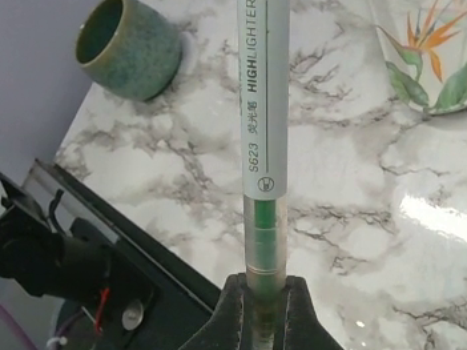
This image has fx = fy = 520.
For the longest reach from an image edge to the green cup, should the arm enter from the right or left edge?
Right
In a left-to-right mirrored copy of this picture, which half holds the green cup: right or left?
Right
